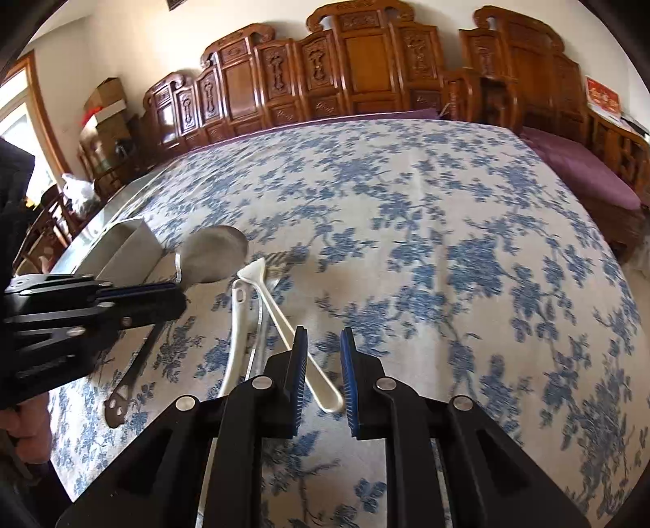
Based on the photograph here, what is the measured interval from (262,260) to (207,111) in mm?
1538

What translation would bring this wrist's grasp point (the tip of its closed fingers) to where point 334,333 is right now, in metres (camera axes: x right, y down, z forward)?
(0.006, 0.001, 0.028)

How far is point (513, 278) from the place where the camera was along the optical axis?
151 mm

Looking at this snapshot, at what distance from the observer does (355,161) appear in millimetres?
330

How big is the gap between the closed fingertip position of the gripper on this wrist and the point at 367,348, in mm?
31

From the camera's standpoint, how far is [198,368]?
156 mm

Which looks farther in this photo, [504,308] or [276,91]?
[276,91]

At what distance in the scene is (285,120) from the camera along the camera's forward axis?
110.6cm

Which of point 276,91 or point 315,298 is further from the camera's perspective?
point 276,91

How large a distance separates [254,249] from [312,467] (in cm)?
19.3

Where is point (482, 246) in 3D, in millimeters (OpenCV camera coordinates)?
(133, -23, 178)

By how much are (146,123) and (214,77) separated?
800 millimetres

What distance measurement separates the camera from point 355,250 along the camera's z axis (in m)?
0.205

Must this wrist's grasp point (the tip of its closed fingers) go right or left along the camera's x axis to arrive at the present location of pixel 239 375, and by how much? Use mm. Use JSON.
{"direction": "left", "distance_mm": 55}

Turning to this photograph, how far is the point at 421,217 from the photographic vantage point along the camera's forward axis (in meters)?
0.218

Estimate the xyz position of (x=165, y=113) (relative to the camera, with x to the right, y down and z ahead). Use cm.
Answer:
(-113.1, -115.3, 124.5)

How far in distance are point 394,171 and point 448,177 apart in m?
0.069

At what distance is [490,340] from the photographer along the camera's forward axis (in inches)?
4.99

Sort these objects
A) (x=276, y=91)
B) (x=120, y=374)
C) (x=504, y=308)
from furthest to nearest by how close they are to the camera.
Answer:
(x=276, y=91)
(x=120, y=374)
(x=504, y=308)

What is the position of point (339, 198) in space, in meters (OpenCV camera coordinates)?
(0.017, -0.083, 0.266)

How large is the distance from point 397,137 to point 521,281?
34.2 centimetres

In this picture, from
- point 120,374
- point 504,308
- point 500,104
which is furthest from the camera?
point 500,104

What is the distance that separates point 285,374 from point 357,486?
76 mm

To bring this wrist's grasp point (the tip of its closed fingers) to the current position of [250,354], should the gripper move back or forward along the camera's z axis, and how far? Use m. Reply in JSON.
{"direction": "forward", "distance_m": 0.028}

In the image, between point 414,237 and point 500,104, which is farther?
point 500,104

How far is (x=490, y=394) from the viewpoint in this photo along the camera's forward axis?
0.105m

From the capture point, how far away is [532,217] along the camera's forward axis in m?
0.188
